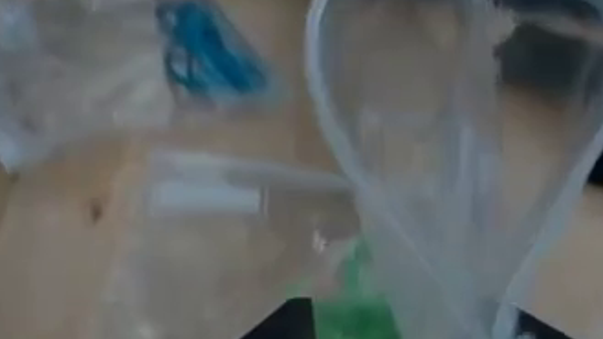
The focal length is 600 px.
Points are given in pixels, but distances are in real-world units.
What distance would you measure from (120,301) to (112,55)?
161 mm

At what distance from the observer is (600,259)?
0.290 meters

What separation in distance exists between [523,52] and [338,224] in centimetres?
20.4

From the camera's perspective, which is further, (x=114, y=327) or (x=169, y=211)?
(x=169, y=211)

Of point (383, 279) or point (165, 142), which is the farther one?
point (165, 142)

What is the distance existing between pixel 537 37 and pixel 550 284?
19.7 centimetres

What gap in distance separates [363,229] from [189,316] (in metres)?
0.092

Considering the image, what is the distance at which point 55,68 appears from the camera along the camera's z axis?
0.331m

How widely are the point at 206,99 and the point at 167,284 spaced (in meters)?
0.120

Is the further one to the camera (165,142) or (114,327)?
(165,142)

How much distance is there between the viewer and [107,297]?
0.783 ft

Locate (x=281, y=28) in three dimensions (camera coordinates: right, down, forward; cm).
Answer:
(-1.2, -9.1, 39.9)

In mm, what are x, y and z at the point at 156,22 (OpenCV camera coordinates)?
(-87, -88, 374)

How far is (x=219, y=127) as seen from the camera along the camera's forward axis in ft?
1.049

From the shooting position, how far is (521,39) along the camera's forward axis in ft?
1.323

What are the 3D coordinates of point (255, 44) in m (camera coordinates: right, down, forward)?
(-0.028, -0.076, 0.380)

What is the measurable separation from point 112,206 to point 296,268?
0.287 ft

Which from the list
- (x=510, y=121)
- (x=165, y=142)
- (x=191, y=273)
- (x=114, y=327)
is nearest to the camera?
(x=114, y=327)

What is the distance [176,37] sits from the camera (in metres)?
0.365

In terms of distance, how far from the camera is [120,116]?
1.025 feet

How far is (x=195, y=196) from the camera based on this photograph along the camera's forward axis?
28.3 cm

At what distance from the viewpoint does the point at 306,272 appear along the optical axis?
0.853 feet

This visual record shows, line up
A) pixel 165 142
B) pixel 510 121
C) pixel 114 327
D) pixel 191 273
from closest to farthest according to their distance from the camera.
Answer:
1. pixel 114 327
2. pixel 191 273
3. pixel 165 142
4. pixel 510 121
